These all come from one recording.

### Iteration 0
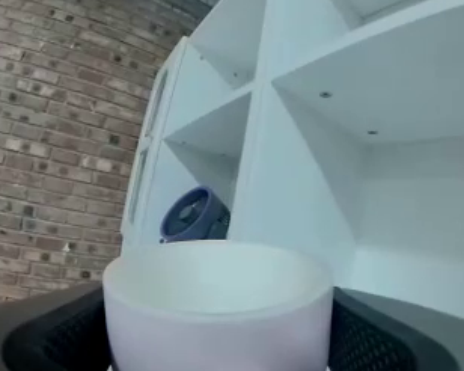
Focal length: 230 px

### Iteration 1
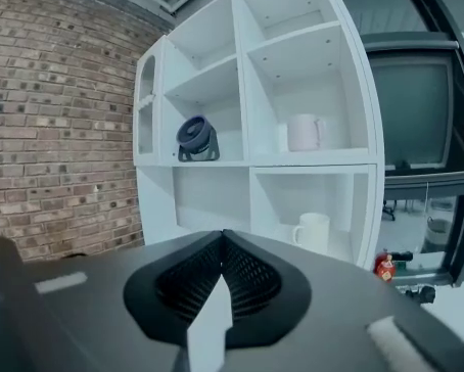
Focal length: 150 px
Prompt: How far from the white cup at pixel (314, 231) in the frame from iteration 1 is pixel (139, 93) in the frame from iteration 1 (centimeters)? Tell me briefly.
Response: The distance is about 99 cm.

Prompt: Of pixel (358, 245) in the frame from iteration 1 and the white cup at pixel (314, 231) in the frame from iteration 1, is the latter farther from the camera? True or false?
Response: True.

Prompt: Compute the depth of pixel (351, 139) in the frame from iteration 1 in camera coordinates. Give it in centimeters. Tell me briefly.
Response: That's 44 cm.

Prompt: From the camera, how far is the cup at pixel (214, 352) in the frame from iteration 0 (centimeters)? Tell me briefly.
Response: Roughly 4 cm.

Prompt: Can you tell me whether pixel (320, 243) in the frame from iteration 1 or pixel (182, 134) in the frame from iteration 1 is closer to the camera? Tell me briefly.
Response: Pixel (320, 243) in the frame from iteration 1, it seems.

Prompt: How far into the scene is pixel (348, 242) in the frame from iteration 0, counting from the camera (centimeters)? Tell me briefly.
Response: The camera is 34 cm from pixel (348, 242) in the frame from iteration 0.

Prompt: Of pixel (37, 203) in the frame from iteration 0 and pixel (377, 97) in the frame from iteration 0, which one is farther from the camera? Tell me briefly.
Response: Pixel (37, 203) in the frame from iteration 0 is further.

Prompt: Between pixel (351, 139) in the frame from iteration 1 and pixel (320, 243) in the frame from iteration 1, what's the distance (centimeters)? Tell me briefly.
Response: Looks like 35 cm.

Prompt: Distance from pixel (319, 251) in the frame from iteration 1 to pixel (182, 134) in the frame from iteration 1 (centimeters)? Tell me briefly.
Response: They're about 63 cm apart.

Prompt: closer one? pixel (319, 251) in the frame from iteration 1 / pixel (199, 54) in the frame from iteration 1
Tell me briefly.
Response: Going with pixel (319, 251) in the frame from iteration 1.

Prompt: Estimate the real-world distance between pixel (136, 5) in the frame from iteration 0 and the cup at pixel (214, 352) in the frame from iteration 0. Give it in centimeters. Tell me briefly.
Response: It's about 135 cm.

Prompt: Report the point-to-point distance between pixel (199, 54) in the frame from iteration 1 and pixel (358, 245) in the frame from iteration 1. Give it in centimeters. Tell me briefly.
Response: Just about 107 cm.

